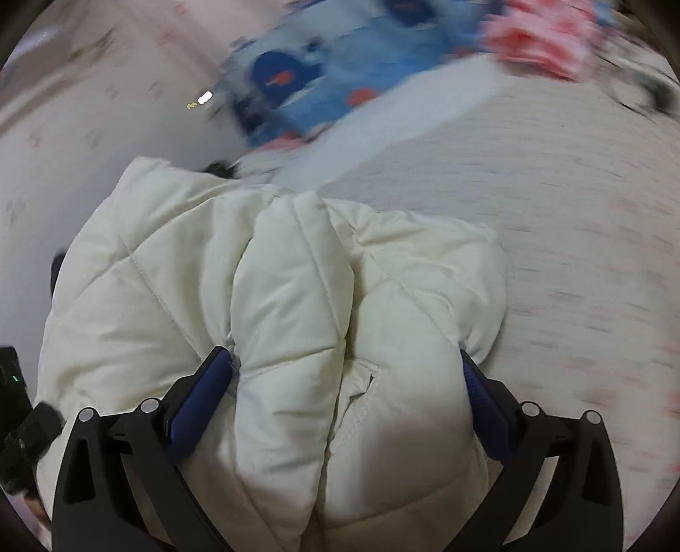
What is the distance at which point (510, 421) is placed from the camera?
0.062 metres

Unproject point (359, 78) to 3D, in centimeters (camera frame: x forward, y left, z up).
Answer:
(67.8, -6.6, 64.0)

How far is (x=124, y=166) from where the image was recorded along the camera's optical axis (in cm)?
76.7

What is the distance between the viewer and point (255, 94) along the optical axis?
0.786 m

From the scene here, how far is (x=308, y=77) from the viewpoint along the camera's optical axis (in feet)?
2.273

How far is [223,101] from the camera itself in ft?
2.975

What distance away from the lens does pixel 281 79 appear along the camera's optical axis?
70.7cm

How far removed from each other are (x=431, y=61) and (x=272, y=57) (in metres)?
0.524

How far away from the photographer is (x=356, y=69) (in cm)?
65.9

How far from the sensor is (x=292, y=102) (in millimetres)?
774

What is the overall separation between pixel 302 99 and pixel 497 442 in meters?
0.976

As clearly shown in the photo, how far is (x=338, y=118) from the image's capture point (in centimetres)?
79.1

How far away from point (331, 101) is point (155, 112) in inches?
35.18

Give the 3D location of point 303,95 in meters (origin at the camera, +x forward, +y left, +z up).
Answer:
(0.743, 0.124, 0.618)

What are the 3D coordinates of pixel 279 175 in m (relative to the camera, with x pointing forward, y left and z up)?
(0.789, 0.193, 0.324)
